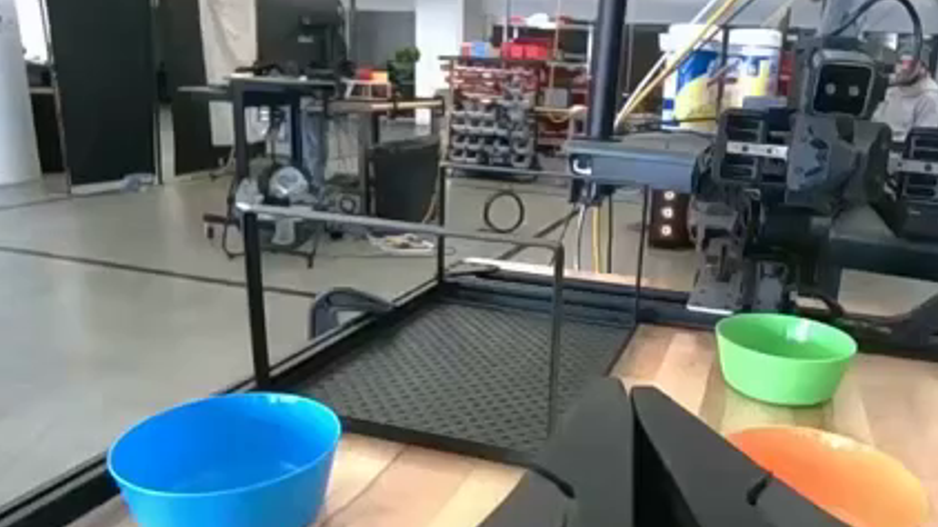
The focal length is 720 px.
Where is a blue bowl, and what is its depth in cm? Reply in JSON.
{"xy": [221, 463], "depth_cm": 41.8}
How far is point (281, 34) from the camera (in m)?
2.38
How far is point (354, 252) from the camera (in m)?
3.49
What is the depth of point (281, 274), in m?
3.16
